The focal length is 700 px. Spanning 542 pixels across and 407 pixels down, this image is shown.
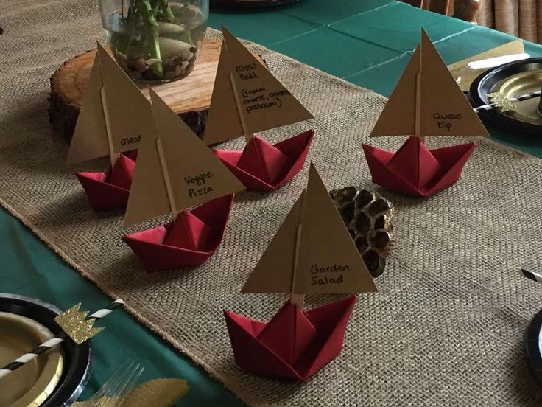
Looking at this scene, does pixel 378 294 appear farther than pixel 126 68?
No

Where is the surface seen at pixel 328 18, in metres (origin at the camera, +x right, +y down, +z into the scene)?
(0.13, -0.41, 1.55)

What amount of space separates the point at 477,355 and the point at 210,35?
3.19 ft

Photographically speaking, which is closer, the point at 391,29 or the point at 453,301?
the point at 453,301

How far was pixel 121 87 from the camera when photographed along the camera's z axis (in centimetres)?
84

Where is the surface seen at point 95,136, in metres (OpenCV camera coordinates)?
(-0.23, -0.09, 0.91)

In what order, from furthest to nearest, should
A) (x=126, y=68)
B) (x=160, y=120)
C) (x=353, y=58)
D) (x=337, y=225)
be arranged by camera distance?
1. (x=353, y=58)
2. (x=126, y=68)
3. (x=160, y=120)
4. (x=337, y=225)

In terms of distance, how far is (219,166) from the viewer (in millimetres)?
777

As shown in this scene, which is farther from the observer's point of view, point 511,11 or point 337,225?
point 511,11

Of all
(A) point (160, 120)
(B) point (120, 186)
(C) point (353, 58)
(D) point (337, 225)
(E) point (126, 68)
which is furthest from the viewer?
(C) point (353, 58)

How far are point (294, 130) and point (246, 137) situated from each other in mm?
217

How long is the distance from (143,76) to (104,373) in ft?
2.05

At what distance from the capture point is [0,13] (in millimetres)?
1593

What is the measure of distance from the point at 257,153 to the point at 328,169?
0.13 m

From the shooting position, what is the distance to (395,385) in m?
0.66

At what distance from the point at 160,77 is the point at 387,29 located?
0.56m

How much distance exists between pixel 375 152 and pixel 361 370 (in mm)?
383

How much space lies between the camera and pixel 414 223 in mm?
900

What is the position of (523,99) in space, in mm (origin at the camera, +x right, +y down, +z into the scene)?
(407, -168, 1124)

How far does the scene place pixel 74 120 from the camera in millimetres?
1074

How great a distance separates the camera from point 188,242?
0.82 metres

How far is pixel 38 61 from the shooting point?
4.54 ft

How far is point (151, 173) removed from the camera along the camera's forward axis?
76 centimetres
